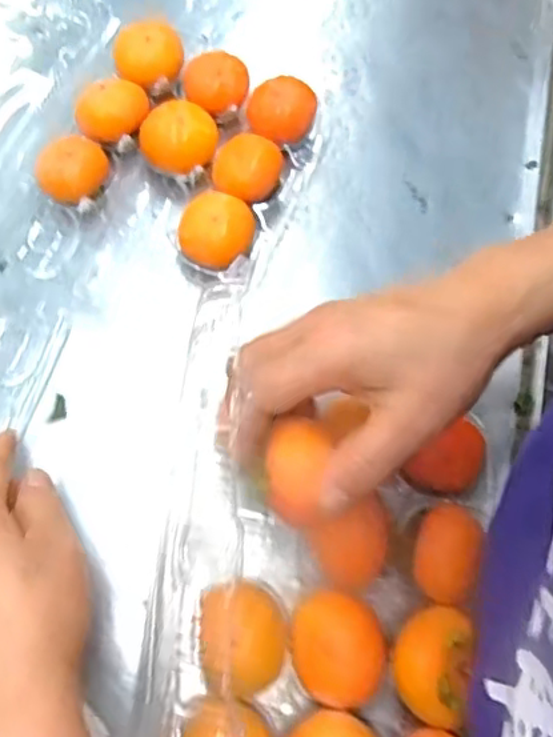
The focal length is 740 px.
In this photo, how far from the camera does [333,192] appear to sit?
51.8 centimetres

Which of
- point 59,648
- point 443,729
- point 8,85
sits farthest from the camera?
point 8,85

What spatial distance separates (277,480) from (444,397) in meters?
0.087

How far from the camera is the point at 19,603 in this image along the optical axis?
12.77 inches

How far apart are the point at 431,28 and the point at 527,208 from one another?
16.4 centimetres

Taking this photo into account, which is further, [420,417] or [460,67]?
[460,67]

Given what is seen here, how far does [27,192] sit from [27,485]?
0.202 m

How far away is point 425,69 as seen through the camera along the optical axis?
21.53 inches

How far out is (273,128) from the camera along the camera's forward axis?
0.495m

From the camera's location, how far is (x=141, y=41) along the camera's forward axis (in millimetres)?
481

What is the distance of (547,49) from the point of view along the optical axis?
1.835ft

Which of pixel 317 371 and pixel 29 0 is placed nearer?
pixel 317 371

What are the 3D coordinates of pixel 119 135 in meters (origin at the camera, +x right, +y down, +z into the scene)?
(-0.107, -0.160, 0.481)

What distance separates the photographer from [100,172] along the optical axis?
0.475m

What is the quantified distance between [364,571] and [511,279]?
6.69 inches

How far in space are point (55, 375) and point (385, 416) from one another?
0.228 meters

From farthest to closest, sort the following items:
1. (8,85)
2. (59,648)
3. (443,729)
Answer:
1. (8,85)
2. (443,729)
3. (59,648)

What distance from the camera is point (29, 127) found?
0.492 meters

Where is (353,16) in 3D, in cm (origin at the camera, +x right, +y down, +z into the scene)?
(6.3, -28.2, 55.8)

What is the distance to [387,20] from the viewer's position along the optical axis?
0.558 meters

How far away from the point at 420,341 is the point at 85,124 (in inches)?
11.28

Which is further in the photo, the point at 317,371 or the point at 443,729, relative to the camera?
the point at 443,729

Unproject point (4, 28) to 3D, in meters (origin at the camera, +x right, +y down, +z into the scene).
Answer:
(-0.210, -0.262, 0.522)
